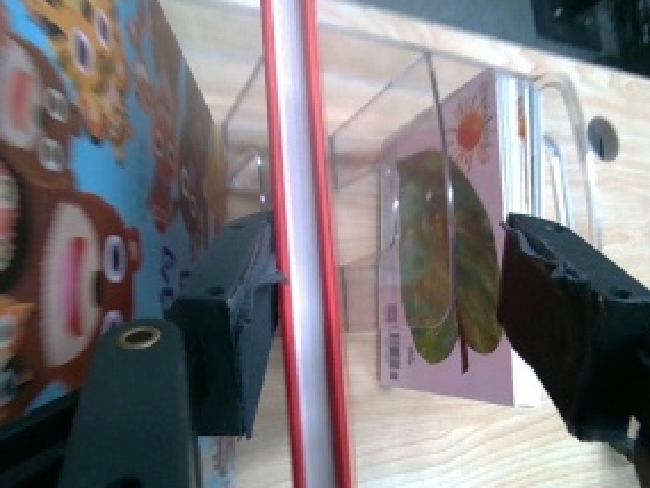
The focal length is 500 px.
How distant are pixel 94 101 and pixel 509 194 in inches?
7.88

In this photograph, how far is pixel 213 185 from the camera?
27.9 cm

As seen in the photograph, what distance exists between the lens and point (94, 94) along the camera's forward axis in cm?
12.0

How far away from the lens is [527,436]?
40.0 centimetres

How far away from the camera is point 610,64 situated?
1669 mm

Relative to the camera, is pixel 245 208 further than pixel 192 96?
Yes

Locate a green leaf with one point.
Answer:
[452, 267]

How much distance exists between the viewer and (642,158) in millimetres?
534

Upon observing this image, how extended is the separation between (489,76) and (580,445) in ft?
1.118

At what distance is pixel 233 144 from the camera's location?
13.40 inches

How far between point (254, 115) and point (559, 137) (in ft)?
0.659

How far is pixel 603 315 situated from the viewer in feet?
0.233

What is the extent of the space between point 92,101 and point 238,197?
21.6 cm

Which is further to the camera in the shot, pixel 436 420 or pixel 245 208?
pixel 436 420

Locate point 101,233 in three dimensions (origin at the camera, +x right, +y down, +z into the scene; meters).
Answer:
(-0.053, -0.002, 0.119)

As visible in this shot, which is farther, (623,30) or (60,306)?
(623,30)

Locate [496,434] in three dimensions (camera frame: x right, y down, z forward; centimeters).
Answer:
(13.6, 15.1, 38.7)

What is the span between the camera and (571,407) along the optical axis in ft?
0.262
